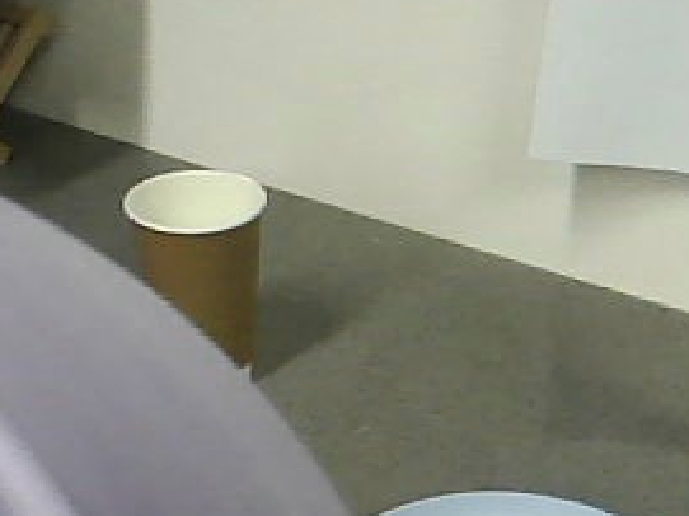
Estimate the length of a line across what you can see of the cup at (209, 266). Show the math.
Real size ≈ 7.1 cm
Edge pixels: (141, 261), (257, 271)
Apparent size = √((257 - 141)² + (271 - 261)²) = 116 px
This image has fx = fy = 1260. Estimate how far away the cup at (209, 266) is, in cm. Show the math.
Distance = focal length · real size / apparent size = 1260 · 7.1 / 116 = 77.1 cm
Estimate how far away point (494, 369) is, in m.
0.868
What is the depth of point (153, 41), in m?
1.109
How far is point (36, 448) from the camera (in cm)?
6.6
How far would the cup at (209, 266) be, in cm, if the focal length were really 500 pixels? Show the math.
Distance = focal length · real size / apparent size = 500 · 7.1 / 116 = 30.6 cm
